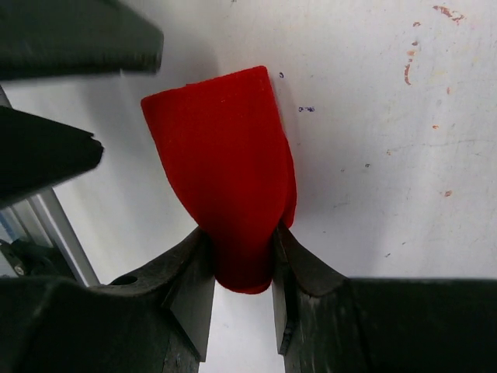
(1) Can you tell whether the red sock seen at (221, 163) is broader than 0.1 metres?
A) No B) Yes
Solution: A) No
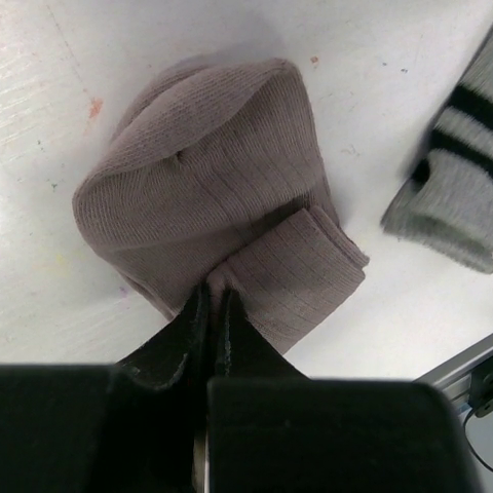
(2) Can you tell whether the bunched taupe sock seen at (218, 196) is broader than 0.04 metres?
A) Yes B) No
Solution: A) Yes
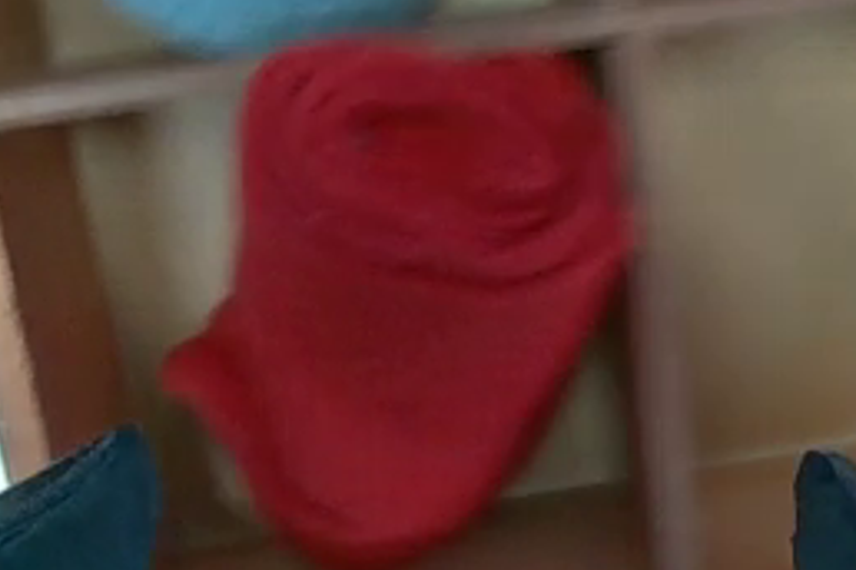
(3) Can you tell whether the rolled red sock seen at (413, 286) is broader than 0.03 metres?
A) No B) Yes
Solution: B) Yes
